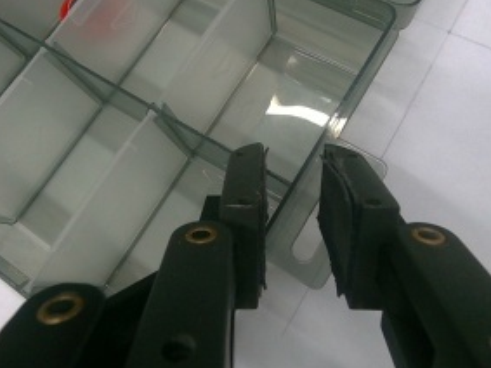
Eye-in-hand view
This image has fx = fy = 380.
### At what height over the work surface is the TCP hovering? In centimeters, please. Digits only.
3.2

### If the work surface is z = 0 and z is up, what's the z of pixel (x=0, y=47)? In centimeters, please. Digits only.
1.5

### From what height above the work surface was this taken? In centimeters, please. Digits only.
14.2

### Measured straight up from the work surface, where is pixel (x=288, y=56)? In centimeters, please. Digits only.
0.0

